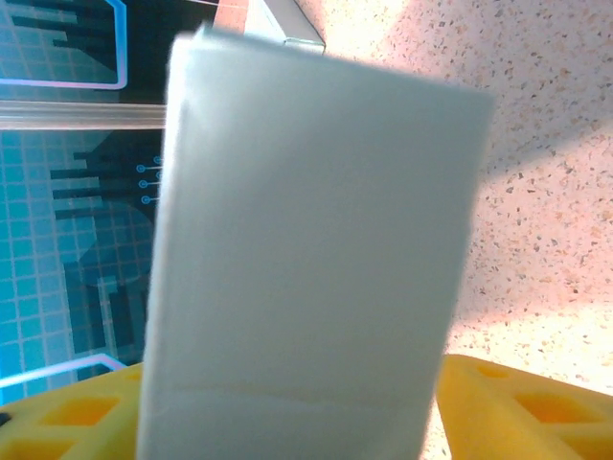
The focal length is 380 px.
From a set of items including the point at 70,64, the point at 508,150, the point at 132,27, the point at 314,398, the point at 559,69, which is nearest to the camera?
the point at 314,398

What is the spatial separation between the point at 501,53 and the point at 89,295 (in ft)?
2.546

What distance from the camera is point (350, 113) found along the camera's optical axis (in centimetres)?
5.0

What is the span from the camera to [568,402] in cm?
6.8

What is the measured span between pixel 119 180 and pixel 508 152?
0.795 m

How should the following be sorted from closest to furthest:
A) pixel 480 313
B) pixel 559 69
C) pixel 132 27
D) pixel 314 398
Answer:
pixel 314 398 → pixel 559 69 → pixel 480 313 → pixel 132 27

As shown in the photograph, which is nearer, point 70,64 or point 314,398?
point 314,398

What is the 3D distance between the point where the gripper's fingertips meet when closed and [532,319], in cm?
16.6

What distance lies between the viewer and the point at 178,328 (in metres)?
0.052

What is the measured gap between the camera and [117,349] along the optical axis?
72.0 cm

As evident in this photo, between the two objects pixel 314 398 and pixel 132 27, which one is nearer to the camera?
pixel 314 398

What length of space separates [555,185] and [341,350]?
7.05 inches

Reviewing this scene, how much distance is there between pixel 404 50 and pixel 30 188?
774mm

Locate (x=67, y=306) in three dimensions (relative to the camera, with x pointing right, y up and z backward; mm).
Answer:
(-456, -137, -705)

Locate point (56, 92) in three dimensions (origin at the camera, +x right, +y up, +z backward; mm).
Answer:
(-500, 280, -736)

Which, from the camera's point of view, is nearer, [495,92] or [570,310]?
[570,310]

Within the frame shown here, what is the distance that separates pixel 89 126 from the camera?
799mm

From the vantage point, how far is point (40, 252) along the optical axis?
0.710 m

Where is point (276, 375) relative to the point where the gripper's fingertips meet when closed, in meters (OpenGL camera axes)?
(-0.006, 0.013, 0.036)

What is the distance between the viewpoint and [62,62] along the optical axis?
26.29 inches

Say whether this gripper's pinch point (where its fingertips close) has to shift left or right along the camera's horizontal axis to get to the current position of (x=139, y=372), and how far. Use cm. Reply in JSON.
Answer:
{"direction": "left", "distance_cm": 3.7}

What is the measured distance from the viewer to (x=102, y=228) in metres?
0.767

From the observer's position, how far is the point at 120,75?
72.8 cm

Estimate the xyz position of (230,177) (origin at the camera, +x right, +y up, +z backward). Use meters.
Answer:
(-0.010, 0.007, -0.049)

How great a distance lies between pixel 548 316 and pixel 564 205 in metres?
0.059

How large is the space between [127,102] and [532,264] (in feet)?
2.811

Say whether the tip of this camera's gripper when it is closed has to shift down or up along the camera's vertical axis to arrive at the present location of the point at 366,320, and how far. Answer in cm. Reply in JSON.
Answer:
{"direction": "up", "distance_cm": 2.1}
